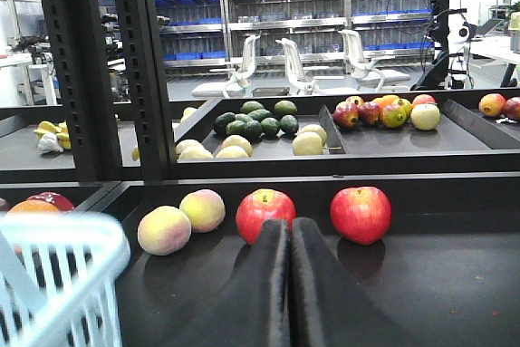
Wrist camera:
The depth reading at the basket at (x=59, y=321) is 284 mm.
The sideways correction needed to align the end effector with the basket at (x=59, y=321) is 141 mm to the left.
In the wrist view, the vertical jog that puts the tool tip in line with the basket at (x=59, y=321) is 136 mm down.
